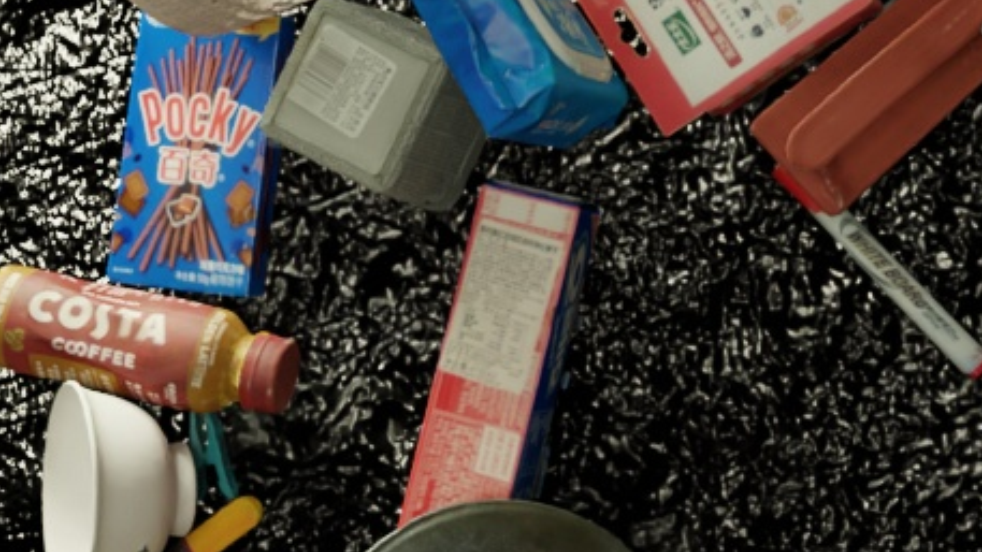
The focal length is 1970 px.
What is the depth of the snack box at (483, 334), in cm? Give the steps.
Opposite edges: (536, 190), (470, 503)
Physical span ≈ 16.6 cm
Span in the image = sqrt((536 - 470)^2 + (503 - 190)^2) = 320 px
Distance = focal length * physical span / span in the image = 1970 * 16.6 / 320 = 102.2 cm
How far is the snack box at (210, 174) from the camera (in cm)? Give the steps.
Opposite edges: (215, 35), (185, 292)
Physical span ≈ 14.4 cm
Span in the image = sqrt((215 - 185)^2 + (292 - 35)^2) = 259 px
Distance = focal length * physical span / span in the image = 1970 * 14.4 / 259 = 109.5 cm
